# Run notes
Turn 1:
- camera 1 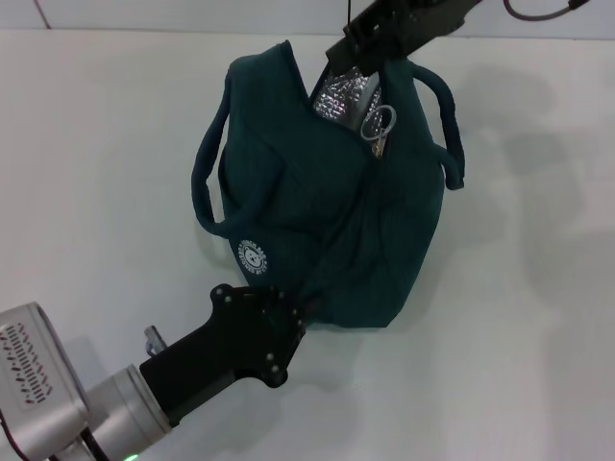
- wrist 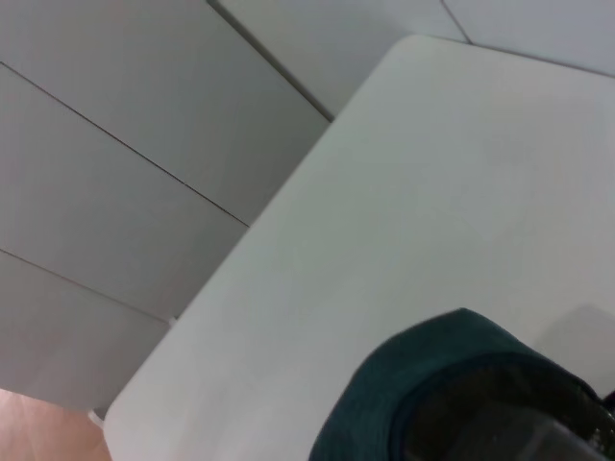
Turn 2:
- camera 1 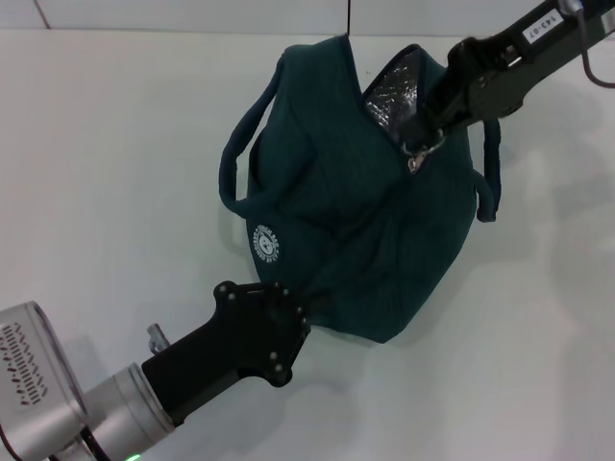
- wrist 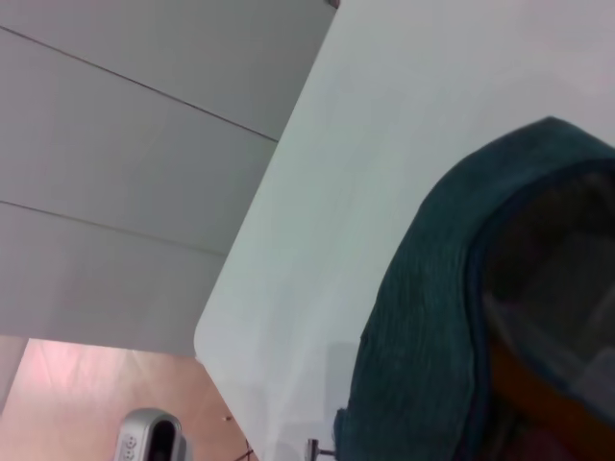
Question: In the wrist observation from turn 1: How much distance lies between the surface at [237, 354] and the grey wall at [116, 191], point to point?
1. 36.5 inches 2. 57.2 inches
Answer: 1

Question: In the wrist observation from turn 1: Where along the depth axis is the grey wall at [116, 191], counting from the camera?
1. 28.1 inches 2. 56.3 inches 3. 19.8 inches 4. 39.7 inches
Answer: 2

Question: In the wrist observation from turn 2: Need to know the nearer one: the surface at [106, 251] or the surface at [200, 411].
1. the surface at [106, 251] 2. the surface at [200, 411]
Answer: 1

